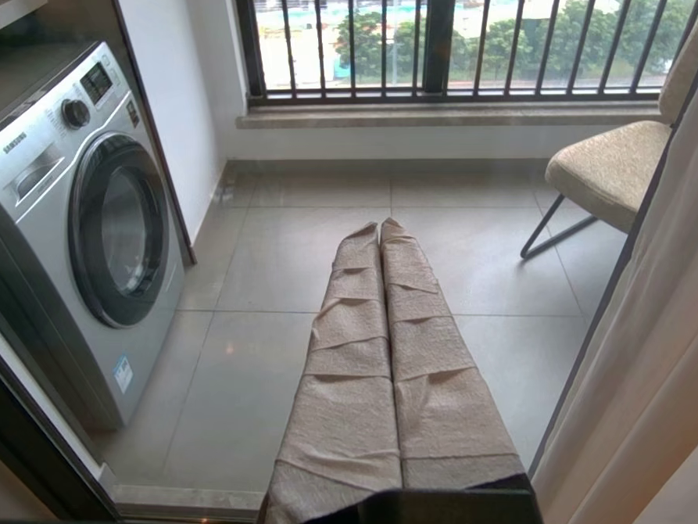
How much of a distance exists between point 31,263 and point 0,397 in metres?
0.29

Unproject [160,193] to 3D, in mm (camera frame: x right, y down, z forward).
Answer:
(-540, -193, 1432)

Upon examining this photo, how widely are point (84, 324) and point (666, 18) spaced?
2.17 m

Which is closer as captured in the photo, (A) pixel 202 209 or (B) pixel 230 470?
(B) pixel 230 470

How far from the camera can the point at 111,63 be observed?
124.1cm

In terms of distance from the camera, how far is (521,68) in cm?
202.4

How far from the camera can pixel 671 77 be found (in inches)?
65.50

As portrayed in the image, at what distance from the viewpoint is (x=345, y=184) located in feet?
7.15

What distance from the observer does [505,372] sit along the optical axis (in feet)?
4.79

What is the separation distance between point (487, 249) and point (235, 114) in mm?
1162

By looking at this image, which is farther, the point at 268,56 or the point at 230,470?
the point at 268,56

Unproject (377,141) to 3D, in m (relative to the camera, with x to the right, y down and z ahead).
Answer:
(0.125, -0.509, 2.169)

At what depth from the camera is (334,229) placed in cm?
195.2

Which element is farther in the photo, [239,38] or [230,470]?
[239,38]

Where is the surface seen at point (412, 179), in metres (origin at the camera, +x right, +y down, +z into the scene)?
(0.275, -0.350, 2.183)

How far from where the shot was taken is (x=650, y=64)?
6.482 feet

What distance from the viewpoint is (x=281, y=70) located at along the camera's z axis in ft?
6.86

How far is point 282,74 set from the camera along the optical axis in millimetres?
2101

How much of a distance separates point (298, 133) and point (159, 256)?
967mm

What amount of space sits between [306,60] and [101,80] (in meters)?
1.04

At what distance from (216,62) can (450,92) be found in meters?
0.96
